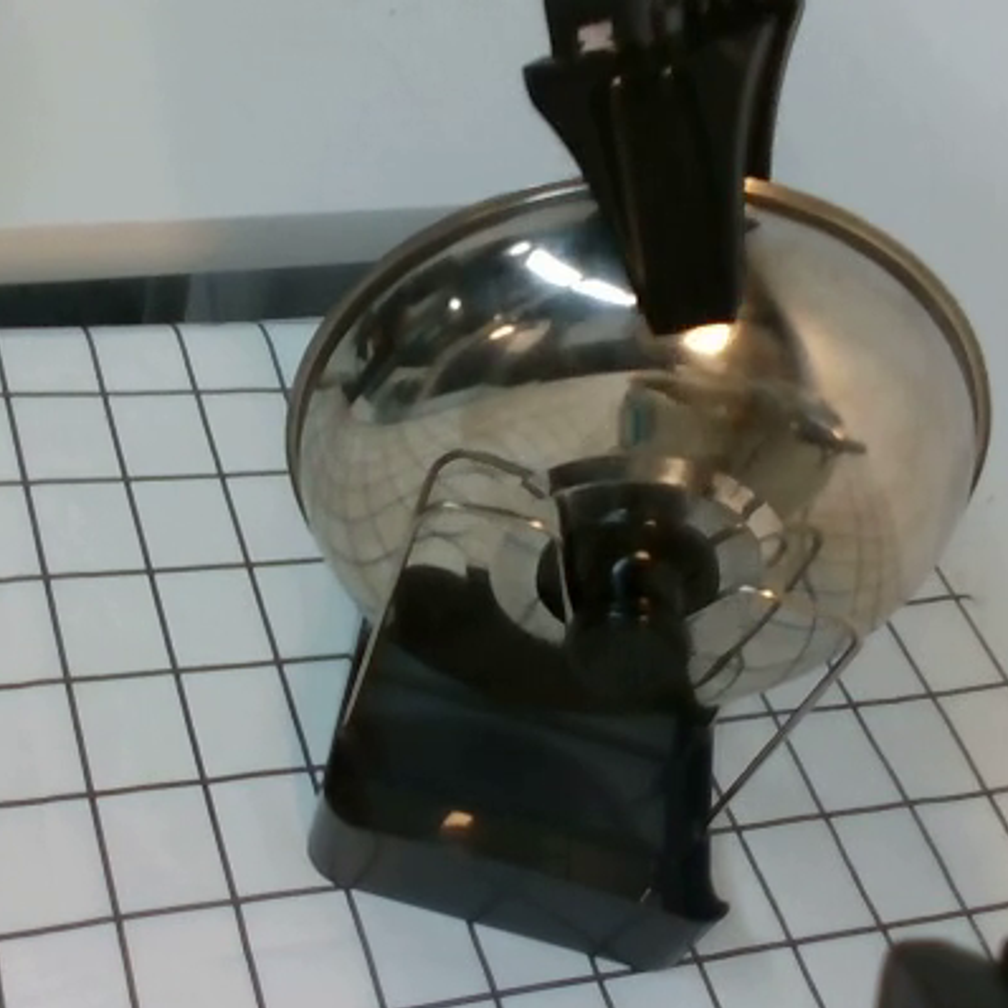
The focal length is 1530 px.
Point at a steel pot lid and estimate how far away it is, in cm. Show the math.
Location: (814, 431)
Edges: (318, 335), (966, 500)
Size in pixels = √((966 − 318)² + (500 − 335)²) = 669 px
Actual size ≈ 19.1 cm
Depth = focal length × actual size / size in pixels = 1530 × 19.1 / 669 = 43.7 cm
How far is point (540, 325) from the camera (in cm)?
40.6
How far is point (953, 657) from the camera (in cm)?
69.5
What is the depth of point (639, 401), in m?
0.406
